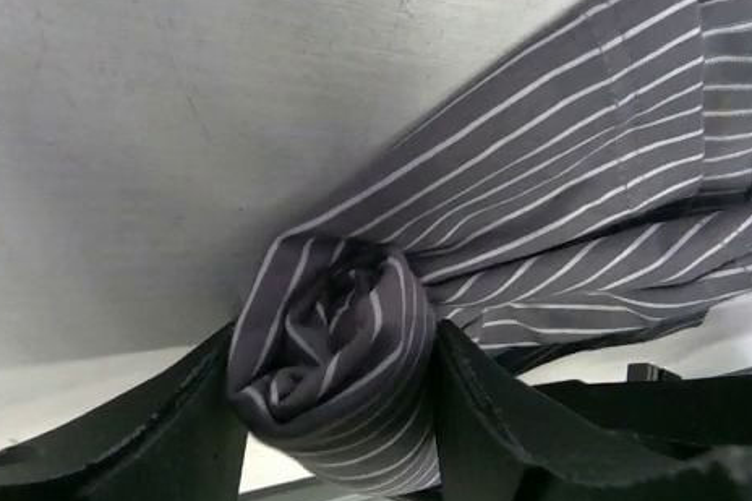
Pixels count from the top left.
Along the gripper's pointing direction, the striped cloth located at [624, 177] lies ahead of the fingertips by 0.025m.
The TCP must translate sideways to align with the striped cloth, by 0.064m right.
